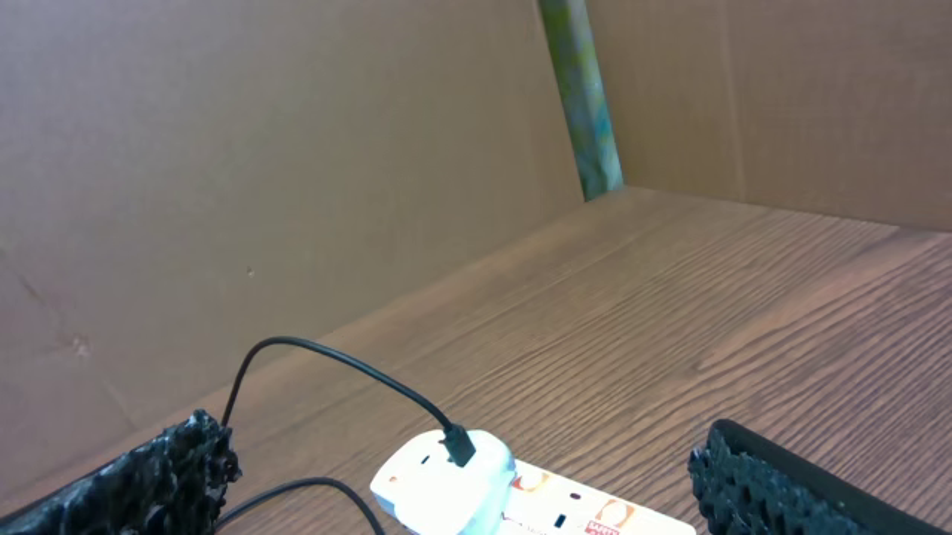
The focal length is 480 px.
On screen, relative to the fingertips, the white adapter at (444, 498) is lower.
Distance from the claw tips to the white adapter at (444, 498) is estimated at 19.2 centimetres.
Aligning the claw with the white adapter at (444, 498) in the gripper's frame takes 1.6 centimetres to the left and 15.4 centimetres down.
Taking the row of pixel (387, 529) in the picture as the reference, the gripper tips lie above it.
